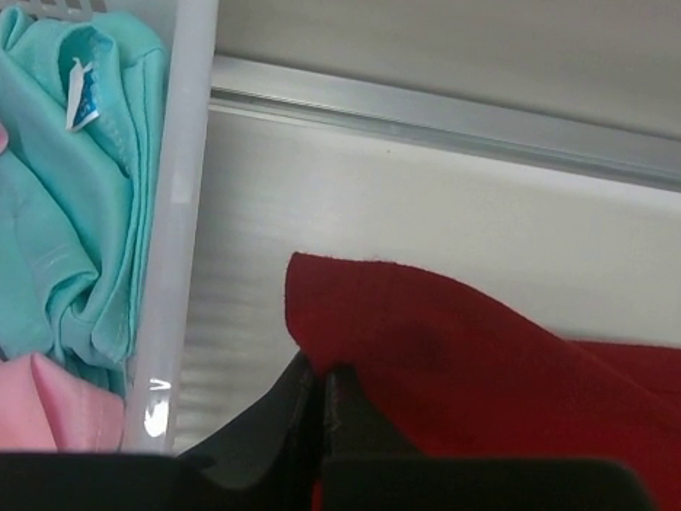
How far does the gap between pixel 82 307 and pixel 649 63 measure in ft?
0.952

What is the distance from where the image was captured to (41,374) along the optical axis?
0.206 m

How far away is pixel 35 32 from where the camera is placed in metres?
0.216

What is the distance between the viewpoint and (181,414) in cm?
27.6

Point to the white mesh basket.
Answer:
(179,153)

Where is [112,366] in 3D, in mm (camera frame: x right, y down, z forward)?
(-91, 44, 227)

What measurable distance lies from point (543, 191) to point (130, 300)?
0.753 feet

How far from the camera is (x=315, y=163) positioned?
12.23 inches

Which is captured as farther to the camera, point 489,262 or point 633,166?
point 633,166

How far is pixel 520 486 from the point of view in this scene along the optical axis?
0.032 meters

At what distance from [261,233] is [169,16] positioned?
113 millimetres

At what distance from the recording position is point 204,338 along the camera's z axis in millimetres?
284

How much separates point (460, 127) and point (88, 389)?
0.796 ft

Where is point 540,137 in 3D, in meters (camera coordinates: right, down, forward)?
(0.120, -0.070, 0.344)

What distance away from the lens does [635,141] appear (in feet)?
1.157

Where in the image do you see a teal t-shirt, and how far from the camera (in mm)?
[56, 211], 230 mm

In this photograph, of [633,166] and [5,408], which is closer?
[5,408]

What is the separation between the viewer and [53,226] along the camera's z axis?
22.5 cm

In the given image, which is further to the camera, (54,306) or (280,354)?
(280,354)
